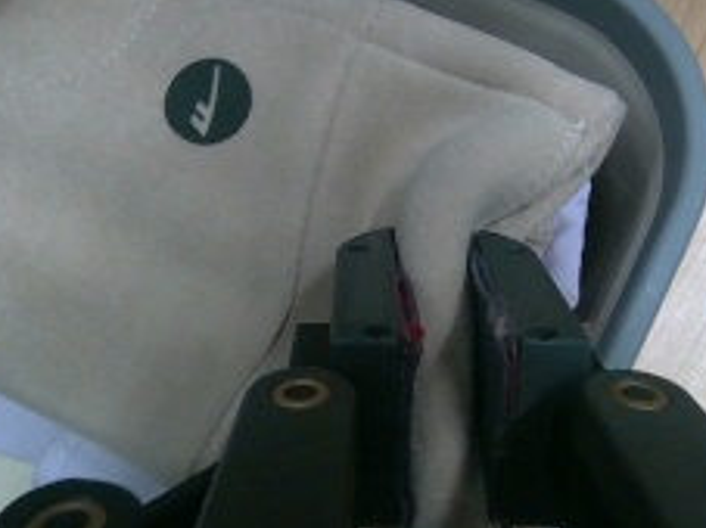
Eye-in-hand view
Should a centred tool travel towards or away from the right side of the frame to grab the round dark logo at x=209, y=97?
Away from.
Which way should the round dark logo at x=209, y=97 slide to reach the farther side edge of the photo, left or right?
Right.
